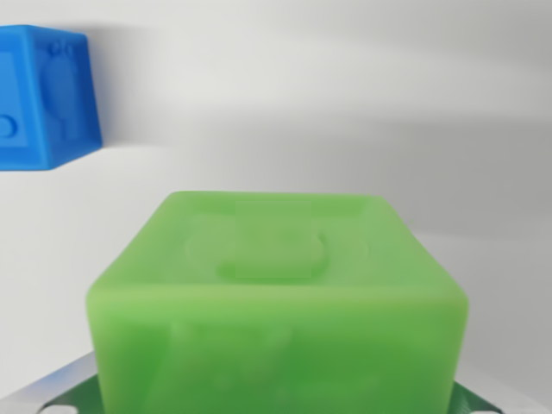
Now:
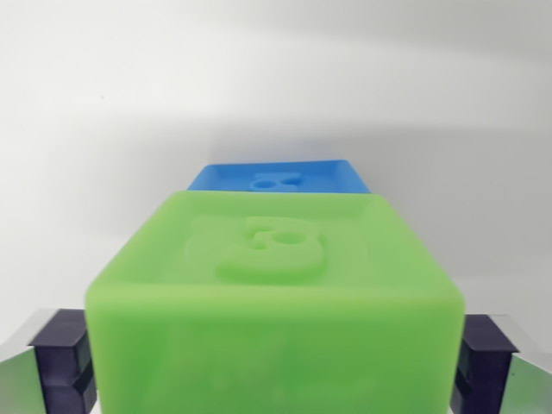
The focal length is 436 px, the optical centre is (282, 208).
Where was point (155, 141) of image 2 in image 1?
out of view
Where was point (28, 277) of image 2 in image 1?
out of view
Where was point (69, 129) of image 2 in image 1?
out of view
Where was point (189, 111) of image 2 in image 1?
out of view
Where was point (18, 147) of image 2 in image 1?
out of view
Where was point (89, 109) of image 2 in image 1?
out of view
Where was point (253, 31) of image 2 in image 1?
out of view
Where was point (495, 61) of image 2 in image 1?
out of view
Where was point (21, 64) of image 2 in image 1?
out of view
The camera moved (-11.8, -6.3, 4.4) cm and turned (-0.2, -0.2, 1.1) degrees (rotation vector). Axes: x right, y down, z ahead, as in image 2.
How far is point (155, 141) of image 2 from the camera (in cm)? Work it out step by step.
In image 1: out of view, so can't triangulate
Depth ≈ 16.2 cm
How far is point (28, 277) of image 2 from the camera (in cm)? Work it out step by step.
In image 1: out of view, so can't triangulate
Depth ≈ 17.8 cm
